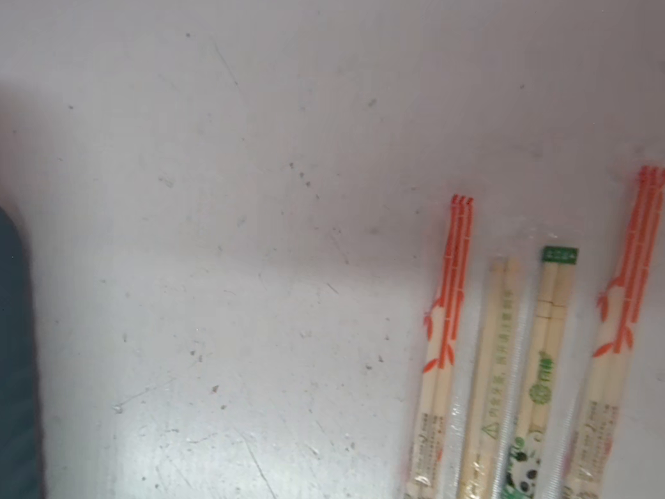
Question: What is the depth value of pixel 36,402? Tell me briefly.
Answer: Around 19.8 cm.

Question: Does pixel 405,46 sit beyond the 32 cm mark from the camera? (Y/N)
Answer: N

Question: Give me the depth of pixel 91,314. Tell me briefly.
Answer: Somewhere near 20.1 cm.

